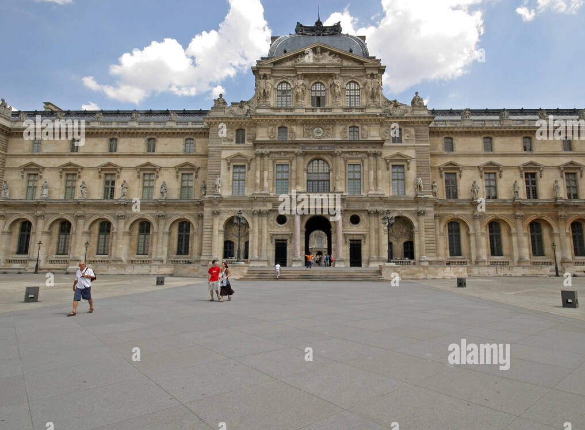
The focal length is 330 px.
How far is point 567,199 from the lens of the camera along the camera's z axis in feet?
119

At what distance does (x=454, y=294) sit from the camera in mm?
16154

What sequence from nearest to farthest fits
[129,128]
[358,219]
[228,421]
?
[228,421] < [358,219] < [129,128]

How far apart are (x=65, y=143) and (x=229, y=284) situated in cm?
4141

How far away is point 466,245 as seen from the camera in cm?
3724

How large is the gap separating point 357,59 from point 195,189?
2402 centimetres

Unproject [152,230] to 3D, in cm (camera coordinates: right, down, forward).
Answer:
(-1624, 188, 4002)

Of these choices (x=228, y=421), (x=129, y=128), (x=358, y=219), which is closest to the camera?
(x=228, y=421)

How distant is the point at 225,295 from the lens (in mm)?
15560

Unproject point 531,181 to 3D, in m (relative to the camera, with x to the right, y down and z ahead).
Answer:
(28.34, -3.88, 38.51)

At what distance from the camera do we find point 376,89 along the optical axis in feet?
125

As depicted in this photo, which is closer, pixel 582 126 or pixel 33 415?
pixel 33 415

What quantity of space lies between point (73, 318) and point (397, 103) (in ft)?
122

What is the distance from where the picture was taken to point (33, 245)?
39.9 meters

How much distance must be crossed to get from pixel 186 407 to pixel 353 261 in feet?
105

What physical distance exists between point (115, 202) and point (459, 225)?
4002 cm

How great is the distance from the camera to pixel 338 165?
3580 centimetres

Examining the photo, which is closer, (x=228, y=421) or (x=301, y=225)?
(x=228, y=421)

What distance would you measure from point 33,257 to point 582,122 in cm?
6646

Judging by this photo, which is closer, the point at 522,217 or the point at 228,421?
the point at 228,421

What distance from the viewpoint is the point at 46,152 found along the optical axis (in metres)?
43.5

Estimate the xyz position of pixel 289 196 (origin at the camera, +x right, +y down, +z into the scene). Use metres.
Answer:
(-0.28, -1.88, 35.25)

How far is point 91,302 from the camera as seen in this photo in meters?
11.0
